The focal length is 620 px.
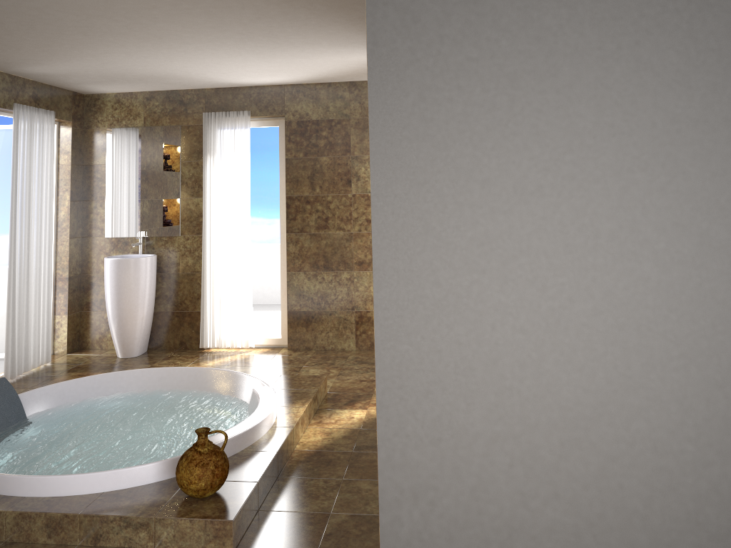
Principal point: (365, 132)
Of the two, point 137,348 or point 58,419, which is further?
point 137,348

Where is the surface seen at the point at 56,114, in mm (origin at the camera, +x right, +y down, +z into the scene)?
(-2887, -165, 5755)

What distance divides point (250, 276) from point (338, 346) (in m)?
1.04

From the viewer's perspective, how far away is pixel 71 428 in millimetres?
3648

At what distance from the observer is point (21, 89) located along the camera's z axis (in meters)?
5.29

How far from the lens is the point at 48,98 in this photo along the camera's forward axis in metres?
5.65

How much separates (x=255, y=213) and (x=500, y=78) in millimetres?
19339

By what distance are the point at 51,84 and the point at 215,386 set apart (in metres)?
3.18

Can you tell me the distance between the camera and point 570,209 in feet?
6.07

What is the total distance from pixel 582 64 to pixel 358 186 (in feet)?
13.2

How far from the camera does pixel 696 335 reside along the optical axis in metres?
1.77

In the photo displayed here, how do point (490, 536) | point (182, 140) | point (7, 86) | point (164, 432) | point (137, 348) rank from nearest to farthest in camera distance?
1. point (490, 536)
2. point (164, 432)
3. point (7, 86)
4. point (137, 348)
5. point (182, 140)

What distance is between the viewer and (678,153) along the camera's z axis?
71.8 inches

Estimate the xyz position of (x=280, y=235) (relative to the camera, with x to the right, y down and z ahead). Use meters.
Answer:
(-0.81, 0.99, 5.94)

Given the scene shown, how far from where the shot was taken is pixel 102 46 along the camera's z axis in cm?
433

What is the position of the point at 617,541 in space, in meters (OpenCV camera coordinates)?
(0.71, 1.16, 1.75)

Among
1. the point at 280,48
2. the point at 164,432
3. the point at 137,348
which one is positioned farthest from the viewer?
the point at 137,348

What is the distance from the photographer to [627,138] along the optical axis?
1849 millimetres

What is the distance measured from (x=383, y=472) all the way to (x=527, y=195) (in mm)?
933

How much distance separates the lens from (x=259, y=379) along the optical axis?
13.5 feet

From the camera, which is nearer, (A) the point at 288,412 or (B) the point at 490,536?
(B) the point at 490,536

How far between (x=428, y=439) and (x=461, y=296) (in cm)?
43

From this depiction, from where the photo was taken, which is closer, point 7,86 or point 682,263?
point 682,263
